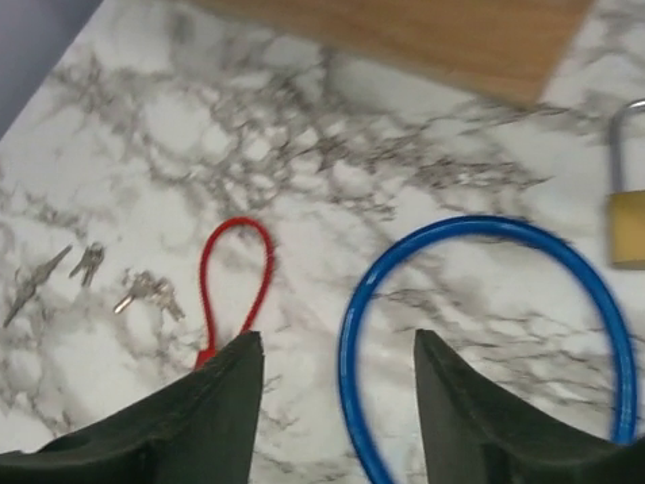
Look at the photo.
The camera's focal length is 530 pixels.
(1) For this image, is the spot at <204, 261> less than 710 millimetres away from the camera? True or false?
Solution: true
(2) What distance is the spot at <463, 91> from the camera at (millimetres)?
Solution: 393 millimetres
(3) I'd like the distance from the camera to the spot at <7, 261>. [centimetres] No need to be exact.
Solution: 50 centimetres
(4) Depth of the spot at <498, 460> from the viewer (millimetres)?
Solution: 58 millimetres
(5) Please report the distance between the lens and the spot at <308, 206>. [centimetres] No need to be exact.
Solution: 40 centimetres
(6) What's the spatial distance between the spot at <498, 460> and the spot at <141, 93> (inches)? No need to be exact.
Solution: 21 inches
